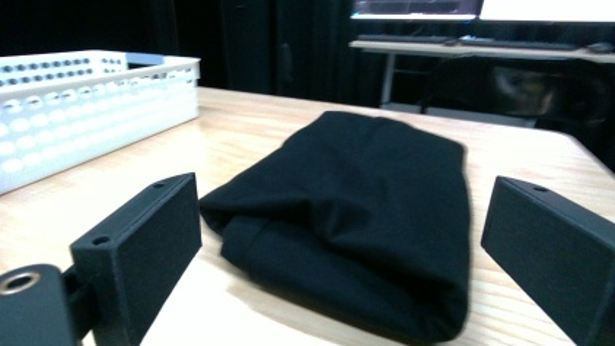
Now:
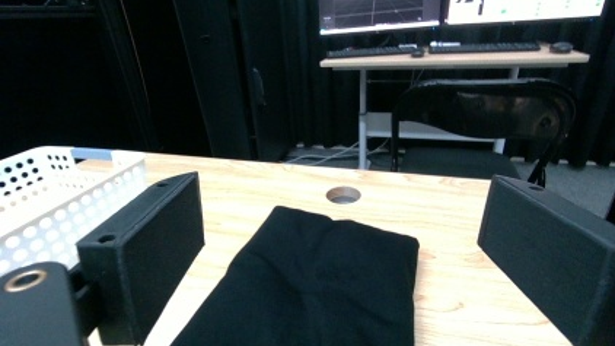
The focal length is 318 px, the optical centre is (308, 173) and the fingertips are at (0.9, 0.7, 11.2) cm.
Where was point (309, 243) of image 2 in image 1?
[362, 131]
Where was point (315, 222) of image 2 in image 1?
[366, 119]
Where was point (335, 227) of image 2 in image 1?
[387, 123]
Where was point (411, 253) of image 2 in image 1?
[459, 154]
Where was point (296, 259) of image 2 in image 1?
[350, 141]
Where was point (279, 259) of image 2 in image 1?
[333, 140]
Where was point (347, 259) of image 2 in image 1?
[400, 145]
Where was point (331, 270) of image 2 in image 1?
[384, 152]
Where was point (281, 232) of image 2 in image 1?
[334, 123]
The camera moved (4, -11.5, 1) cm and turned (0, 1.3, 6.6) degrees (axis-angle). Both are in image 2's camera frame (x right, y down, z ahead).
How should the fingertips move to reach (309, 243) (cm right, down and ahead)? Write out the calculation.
Match in image 1: (362, 131)
Lens distortion: small
Corrected for the turn = (362, 131) rotated by (0, -1.3, -6.6) degrees = (349, 126)
Disparity in y = 126 − 243 = -117 px
Pixels from centre = 126 − 173 = -47 px
Depth = (focal length × move down − pixels from centre × move ahead) ÷ disparity = (318 × (-11.5) − (-47) × 1) ÷ (-117) = (-3657 − (-47)) ÷ (-117) = -3610 ÷ (-117) = 30.9 cm
Right of the camera = (x − centre x) × depth ÷ focal length = (309 − 308) × 30.9 ÷ 318 = 0.1 cm
Down from the camera = (y − centre y) × depth ÷ focal length = (243 − 173) × 30.9 ÷ 318 = 6.8 cm
From the fingertips = (right, down, depth) − fingertips = (0.1, 6.8, 30.9) − (0.9, 0.7, 11.2) = (-0.8, 6.1, 19.7) cm
If I closed now, would that point be between the fingertips? no
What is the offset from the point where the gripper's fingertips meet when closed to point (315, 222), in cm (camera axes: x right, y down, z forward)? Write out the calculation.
Match in image 1: (366, 119)
Lens distortion: small
Corrected for the turn = (366, 119) rotated by (0, -1.3, -6.6) degrees = (352, 113)
Disparity in y = 113 − 222 = -109 px
Pixels from centre = 113 − 173 = -60 px
Depth = (focal length × move down − pixels from centre × move ahead) ÷ disparity = (318 × (-11.5) − (-60) × 1) ÷ (-109) = (-3657 − (-60)) ÷ (-109) = -3597 ÷ (-109) = 33.0 cm
Right of the camera = (x − centre x) × depth ÷ focal length = (315 − 308) × 33.0 ÷ 318 = 0.7 cm
Down from the camera = (y − centre y) × depth ÷ focal length = (222 − 173) × 33.0 ÷ 318 = 5.1 cm
From the fingertips = (right, down, depth) − fingertips = (0.7, 5.1, 33.0) − (0.9, 0.7, 11.2) = (-0.2, 4.4, 21.8) cm
If I closed now, would that point be between the fingertips? no
